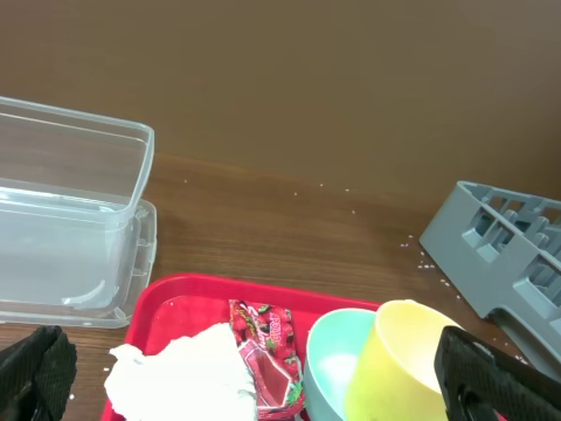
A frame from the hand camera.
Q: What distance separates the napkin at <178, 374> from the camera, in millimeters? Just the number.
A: 268
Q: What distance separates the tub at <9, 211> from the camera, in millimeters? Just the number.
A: 355
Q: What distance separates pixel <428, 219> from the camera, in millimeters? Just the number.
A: 657
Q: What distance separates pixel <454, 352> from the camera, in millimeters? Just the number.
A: 90
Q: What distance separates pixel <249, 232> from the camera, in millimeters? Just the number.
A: 466
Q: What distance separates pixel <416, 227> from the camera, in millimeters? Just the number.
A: 615
